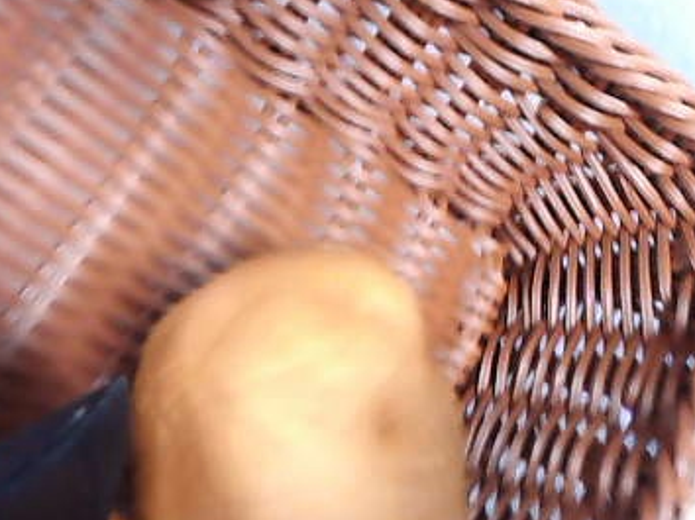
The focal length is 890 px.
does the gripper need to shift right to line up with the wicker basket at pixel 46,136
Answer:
no
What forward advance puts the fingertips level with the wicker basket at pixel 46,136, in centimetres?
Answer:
Something like 8.8 centimetres.
